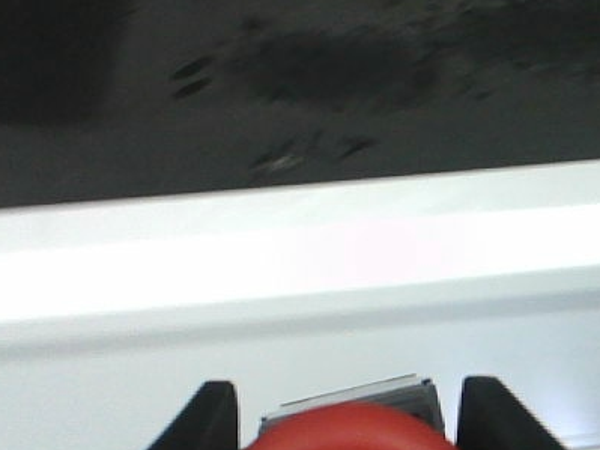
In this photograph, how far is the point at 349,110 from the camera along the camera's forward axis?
42.7 cm

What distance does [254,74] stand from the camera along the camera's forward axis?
17.93 inches

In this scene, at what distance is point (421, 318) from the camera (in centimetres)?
35.0

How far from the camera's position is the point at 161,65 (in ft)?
1.532

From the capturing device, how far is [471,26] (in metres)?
0.476

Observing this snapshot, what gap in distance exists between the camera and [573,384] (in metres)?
0.413

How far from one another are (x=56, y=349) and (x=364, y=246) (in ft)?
0.495

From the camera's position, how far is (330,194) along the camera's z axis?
0.355 m

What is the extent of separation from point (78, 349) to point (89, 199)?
0.083m

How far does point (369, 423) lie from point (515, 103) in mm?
358

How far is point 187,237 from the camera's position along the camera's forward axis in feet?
1.136

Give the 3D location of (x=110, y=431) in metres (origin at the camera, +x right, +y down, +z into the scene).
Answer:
(-0.106, 0.116, 0.426)

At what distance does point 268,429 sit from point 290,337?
0.838 feet

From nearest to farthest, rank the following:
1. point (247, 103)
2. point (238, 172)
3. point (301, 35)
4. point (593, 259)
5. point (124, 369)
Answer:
point (593, 259), point (124, 369), point (238, 172), point (247, 103), point (301, 35)

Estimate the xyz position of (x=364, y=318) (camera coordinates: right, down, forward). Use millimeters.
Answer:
(30, 44, 347)

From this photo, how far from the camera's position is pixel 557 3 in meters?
0.486

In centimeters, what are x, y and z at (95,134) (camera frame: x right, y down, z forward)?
(-11.4, -5.0, 42.7)

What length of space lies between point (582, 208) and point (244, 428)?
0.222m

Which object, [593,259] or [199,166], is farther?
[199,166]

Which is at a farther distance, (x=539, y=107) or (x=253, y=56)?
(x=253, y=56)

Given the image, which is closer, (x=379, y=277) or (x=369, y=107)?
(x=379, y=277)

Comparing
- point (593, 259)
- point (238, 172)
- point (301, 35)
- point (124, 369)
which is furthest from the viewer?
point (301, 35)

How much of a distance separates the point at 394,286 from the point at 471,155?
0.352ft
